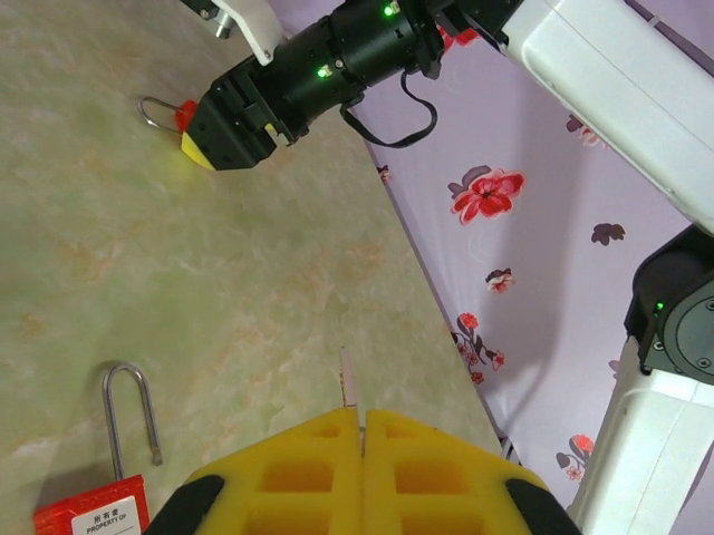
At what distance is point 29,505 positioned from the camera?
18.6 cm

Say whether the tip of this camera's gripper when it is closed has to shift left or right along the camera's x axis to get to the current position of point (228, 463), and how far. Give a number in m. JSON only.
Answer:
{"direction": "left", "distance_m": 0.021}

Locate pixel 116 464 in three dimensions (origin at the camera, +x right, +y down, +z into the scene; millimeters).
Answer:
(-120, 98, 216)

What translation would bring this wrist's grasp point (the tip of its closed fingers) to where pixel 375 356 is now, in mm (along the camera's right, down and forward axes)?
(19, 66, 377)

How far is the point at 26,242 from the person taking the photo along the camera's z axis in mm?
229

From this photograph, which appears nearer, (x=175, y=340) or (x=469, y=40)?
(x=175, y=340)

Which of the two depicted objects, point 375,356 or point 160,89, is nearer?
point 160,89

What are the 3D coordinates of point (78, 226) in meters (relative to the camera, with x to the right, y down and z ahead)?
(-0.164, -0.024, 0.256)

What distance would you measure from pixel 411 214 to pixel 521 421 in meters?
0.383

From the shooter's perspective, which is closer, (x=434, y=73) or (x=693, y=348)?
(x=693, y=348)

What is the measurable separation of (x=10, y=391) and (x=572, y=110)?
332 millimetres

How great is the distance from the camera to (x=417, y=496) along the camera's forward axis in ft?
0.194

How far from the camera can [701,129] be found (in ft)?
0.780

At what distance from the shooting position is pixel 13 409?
0.639 feet

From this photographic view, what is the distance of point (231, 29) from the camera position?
30.9 cm

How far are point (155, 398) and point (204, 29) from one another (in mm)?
398

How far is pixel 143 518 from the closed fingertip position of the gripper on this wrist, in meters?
0.169

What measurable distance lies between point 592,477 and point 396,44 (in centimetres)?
33.3

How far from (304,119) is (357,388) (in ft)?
0.813

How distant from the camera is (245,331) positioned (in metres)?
0.331

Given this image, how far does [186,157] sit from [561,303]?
558 mm

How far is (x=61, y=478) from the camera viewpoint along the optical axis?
198 mm

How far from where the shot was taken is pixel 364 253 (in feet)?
1.824

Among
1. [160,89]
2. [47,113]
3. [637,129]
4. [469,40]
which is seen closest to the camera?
[637,129]

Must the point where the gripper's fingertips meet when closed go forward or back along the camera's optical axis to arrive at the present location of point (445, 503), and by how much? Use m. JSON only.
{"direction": "back", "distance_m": 0.037}

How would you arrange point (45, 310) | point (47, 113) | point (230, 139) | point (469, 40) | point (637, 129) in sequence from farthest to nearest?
point (469, 40), point (230, 139), point (47, 113), point (637, 129), point (45, 310)

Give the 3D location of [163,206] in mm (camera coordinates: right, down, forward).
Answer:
(-140, -44, 316)
